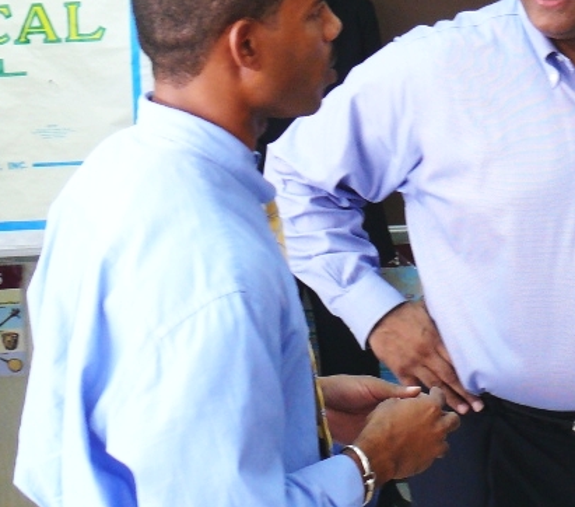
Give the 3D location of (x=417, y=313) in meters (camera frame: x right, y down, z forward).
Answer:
(0.19, 0.09, 1.91)

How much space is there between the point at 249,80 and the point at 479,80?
0.70 meters

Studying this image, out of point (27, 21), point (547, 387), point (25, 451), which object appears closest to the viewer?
point (25, 451)

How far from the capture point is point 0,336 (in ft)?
14.4

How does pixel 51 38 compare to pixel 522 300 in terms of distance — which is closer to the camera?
pixel 522 300

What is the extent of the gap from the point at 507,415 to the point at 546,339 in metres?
0.13

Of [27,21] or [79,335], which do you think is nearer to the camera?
[79,335]

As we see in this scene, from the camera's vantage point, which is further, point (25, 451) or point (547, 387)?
point (547, 387)

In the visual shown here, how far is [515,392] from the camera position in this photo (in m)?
1.83

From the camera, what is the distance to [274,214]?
9.74ft

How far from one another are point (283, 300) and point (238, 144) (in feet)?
0.56

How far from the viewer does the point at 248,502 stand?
3.67 ft

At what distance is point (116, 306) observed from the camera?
116cm

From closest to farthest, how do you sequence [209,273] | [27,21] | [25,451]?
[209,273] < [25,451] < [27,21]

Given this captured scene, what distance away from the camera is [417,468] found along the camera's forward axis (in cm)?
139

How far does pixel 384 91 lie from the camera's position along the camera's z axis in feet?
6.33

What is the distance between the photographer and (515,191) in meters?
1.81

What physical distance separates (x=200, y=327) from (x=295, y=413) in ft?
0.61

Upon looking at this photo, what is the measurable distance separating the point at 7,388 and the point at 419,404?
1.75 meters

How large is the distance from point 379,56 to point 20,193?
6.88ft

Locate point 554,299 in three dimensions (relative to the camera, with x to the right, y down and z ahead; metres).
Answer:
(0.38, 0.07, 1.81)

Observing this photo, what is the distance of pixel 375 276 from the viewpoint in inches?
78.8

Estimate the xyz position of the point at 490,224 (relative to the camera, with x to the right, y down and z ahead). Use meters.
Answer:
(0.29, -0.04, 1.82)
